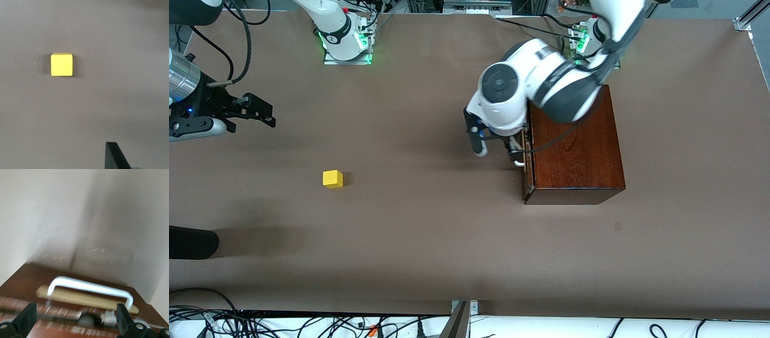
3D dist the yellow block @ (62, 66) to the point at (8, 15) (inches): 7
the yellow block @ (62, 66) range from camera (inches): 20
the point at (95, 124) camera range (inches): 24
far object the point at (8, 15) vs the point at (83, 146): point at (83, 146)
